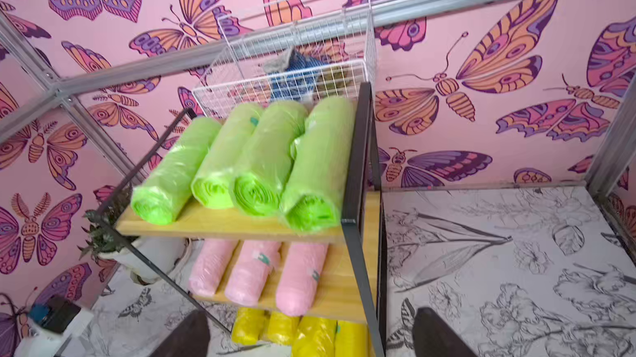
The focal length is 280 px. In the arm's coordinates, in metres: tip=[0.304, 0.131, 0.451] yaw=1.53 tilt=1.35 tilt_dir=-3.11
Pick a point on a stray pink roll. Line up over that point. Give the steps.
Stray pink roll: at (208, 269)
Where the gripper would land: below the picture
Offset right in the picture ≈ -0.221 m
Offset up in the picture ≈ 0.181 m
Picture right, in the arm's axes = (cos(yaw), sin(yaw)) = (cos(1.53), sin(1.53)) = (0.041, 0.999)
Picture up, in the arm's axes = (-sin(yaw), cos(yaw)) = (-0.999, 0.041)
Move = offset right × picture right + offset up × picture up = -0.221 × (0.041, 0.999) + 0.181 × (-0.999, 0.041) = (-0.190, -0.213) m
Target = tip + move = (0.304, 0.131) + (-0.190, -0.213) = (0.114, -0.082) m
Length of the move = √((-0.190)² + (-0.213)²) = 0.285 m
Lined up before moving (within 0.02 m)? 0.285 ≥ 0.02, so no
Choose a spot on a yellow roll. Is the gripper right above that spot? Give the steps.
Yellow roll: at (350, 332)
Where the gripper would land: below the picture
Offset right in the picture ≈ -0.047 m
Offset up in the picture ≈ 0.146 m
Picture right, in the arm's axes = (cos(yaw), sin(yaw)) = (cos(1.53), sin(1.53)) = (0.041, 0.999)
Picture up, in the arm's axes = (-sin(yaw), cos(yaw)) = (-0.999, 0.041)
Move = offset right × picture right + offset up × picture up = -0.047 × (0.041, 0.999) + 0.146 × (-0.999, 0.041) = (-0.148, -0.041) m
Target = tip + move = (0.304, 0.131) + (-0.148, -0.041) = (0.156, 0.090) m
Length of the move = √((-0.148)² + (-0.041)²) = 0.154 m
Lined up (within 0.02 m)? 0.154 ≥ 0.02, so no
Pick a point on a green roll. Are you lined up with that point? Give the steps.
Green roll: at (159, 197)
Where the gripper would land: below the picture
Offset right in the picture ≈ -0.171 m
Offset up in the picture ≈ 0.151 m
Picture right, in the arm's axes = (cos(yaw), sin(yaw)) = (cos(1.53), sin(1.53)) = (0.041, 0.999)
Picture up, in the arm's axes = (-sin(yaw), cos(yaw)) = (-0.999, 0.041)
Move = offset right × picture right + offset up × picture up = -0.171 × (0.041, 0.999) + 0.151 × (-0.999, 0.041) = (-0.158, -0.165) m
Target = tip + move = (0.304, 0.131) + (-0.158, -0.165) = (0.146, -0.034) m
Length of the move = √((-0.158)² + (-0.165)²) = 0.228 m
Lined up (within 0.02 m)? 0.228 ≥ 0.02, so no
